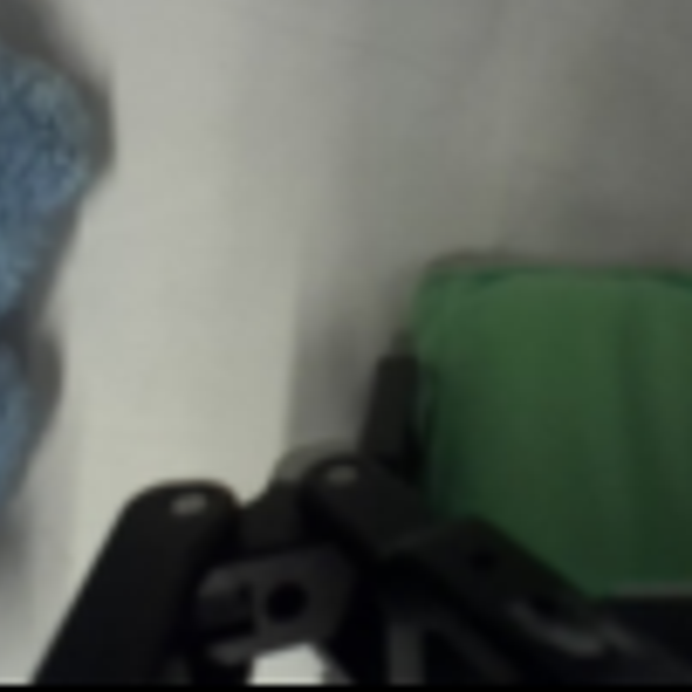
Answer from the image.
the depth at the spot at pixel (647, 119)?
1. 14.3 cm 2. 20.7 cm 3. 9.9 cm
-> 1
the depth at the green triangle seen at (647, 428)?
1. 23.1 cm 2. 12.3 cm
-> 2
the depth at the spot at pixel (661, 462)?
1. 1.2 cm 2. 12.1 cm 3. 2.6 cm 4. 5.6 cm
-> 2
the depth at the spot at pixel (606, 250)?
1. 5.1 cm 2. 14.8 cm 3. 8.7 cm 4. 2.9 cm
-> 2
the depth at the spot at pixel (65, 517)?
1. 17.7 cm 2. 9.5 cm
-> 1
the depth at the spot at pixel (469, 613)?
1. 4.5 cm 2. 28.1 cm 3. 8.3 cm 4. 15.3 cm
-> 3
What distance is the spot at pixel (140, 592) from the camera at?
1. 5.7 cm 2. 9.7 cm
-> 2
